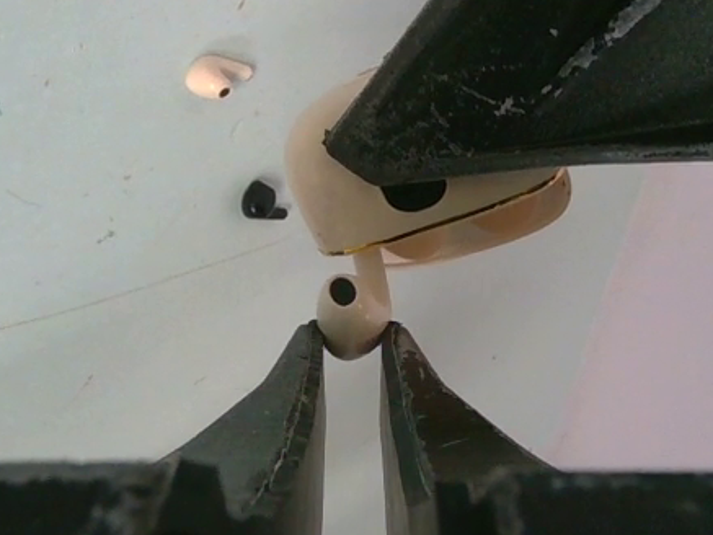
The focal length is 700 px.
1. Depth-wise, which is further back, the spot at pixel (591, 44) or the spot at pixel (216, 372)?
A. the spot at pixel (591, 44)
B. the spot at pixel (216, 372)
B. the spot at pixel (216, 372)
2. Depth-wise, which is further back, the spot at pixel (384, 297) or the spot at pixel (645, 23)?
A. the spot at pixel (645, 23)
B. the spot at pixel (384, 297)
B. the spot at pixel (384, 297)
3. Depth-wise, which is further back, the spot at pixel (201, 139) or the spot at pixel (358, 234)?
A. the spot at pixel (358, 234)
B. the spot at pixel (201, 139)
B. the spot at pixel (201, 139)
4. Camera-to-spot at pixel (506, 84) range?
A. 79 mm
B. 113 mm
B. 113 mm
5. What's the distance between the spot at pixel (591, 44) and the spot at pixel (506, 84)?
A. 131 mm
B. 14 mm
C. 63 mm
D. 30 mm
B. 14 mm
6. Judging from the image, how far is the spot at pixel (645, 23) from the spot at pixel (216, 372)?
A. 146 mm
B. 305 mm
B. 305 mm
7. What is the direct line distance between the spot at pixel (358, 234) and the spot at pixel (201, 139)?
A. 115 mm
B. 176 mm
B. 176 mm
